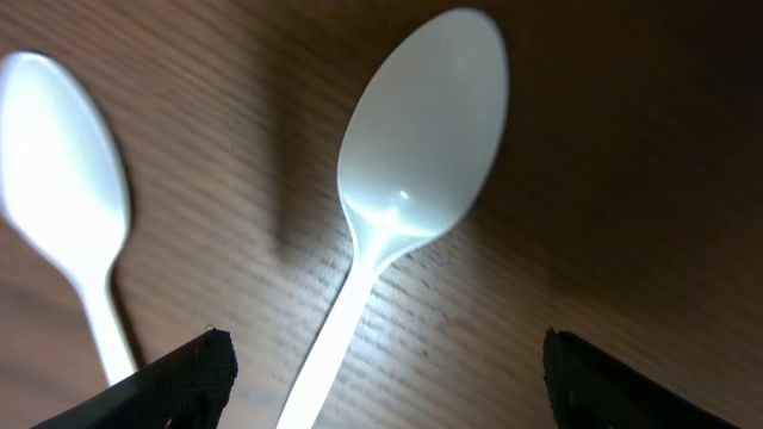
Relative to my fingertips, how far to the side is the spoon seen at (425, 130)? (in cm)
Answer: right by 1.1 cm
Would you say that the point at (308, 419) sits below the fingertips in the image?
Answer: yes
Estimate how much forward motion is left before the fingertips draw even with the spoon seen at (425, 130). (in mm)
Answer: approximately 27 mm
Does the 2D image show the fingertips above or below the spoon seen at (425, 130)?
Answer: below
